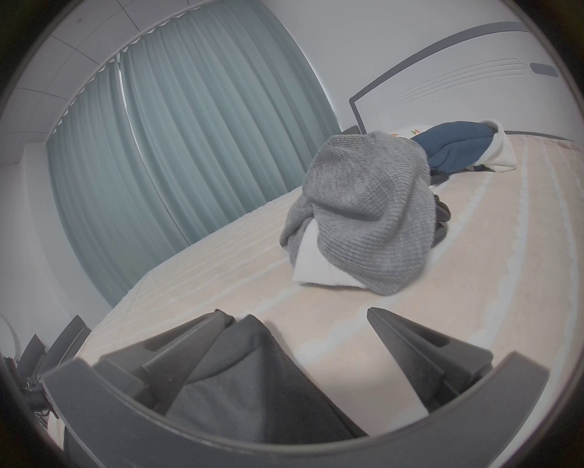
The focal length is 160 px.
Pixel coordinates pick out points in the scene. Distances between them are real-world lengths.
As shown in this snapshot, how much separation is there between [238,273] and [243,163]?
1139 millimetres

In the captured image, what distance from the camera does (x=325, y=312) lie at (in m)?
0.129

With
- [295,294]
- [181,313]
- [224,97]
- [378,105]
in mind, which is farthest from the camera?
[224,97]

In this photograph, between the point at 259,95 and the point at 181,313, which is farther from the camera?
the point at 259,95

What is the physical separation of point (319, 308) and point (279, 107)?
1501mm

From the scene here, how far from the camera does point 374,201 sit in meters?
0.110

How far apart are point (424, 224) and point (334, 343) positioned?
10.8cm

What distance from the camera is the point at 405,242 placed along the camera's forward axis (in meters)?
0.094

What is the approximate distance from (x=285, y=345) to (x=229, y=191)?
1.278 meters

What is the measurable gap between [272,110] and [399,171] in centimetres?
140.6

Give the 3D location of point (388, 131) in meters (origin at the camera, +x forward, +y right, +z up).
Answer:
(0.794, 0.621, 0.656)

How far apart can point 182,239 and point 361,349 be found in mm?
1501

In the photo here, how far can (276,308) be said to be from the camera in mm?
158

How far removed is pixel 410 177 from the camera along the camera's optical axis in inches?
4.10

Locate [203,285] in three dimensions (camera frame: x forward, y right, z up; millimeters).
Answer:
(290, -180, -106)

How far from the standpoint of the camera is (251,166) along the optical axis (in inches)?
47.09

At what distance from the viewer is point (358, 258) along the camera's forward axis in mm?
105

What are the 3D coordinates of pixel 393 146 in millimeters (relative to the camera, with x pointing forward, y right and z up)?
(125, 99, 86)

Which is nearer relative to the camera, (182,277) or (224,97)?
(182,277)

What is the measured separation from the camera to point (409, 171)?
0.107 m

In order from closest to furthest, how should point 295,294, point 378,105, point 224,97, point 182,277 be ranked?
1. point 295,294
2. point 182,277
3. point 378,105
4. point 224,97

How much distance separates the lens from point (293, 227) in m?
0.245

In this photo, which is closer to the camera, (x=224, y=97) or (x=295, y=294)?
(x=295, y=294)
